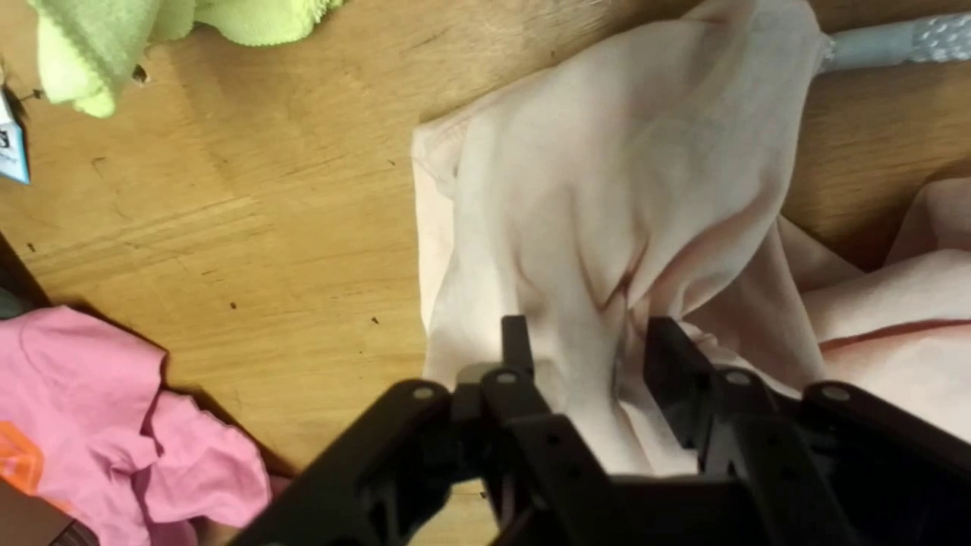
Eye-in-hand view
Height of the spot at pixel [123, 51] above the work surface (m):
0.08
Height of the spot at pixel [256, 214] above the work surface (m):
0.00
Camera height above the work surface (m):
0.23
